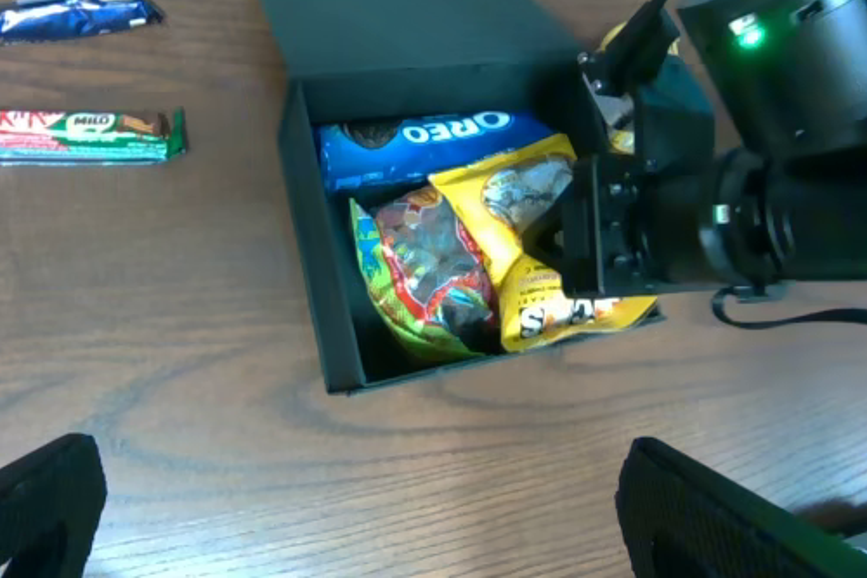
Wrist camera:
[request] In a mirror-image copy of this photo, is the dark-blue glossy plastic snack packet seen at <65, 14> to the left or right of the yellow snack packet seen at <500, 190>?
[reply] right
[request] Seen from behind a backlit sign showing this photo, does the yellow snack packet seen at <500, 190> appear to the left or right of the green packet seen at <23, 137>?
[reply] left
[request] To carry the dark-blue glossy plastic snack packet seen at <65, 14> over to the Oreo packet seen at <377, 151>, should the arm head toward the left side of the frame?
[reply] no
